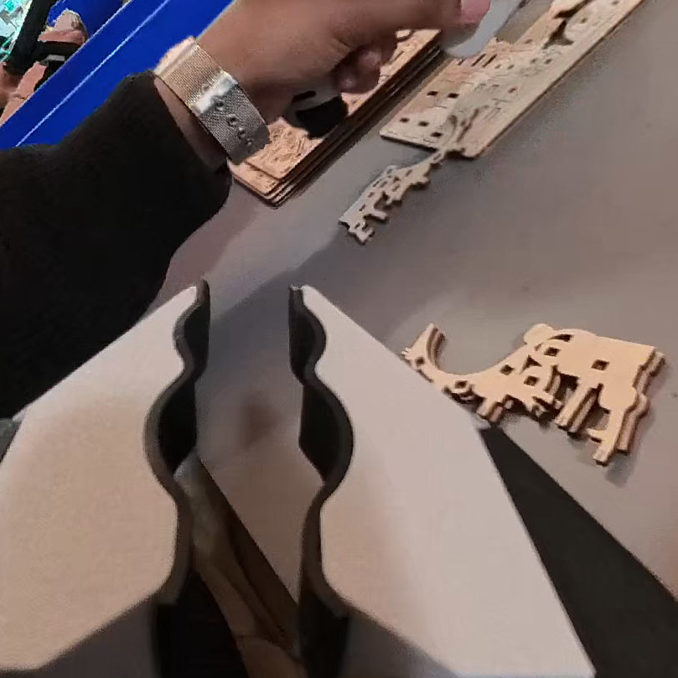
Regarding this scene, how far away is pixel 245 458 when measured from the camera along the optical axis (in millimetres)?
280

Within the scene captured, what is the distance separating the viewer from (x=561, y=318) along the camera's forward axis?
0.787ft

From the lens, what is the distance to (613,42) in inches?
13.09

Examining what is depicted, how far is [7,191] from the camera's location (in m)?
0.30

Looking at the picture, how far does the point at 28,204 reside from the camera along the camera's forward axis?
0.30 meters

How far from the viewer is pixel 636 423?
0.652 feet

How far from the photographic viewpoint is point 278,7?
30.8cm
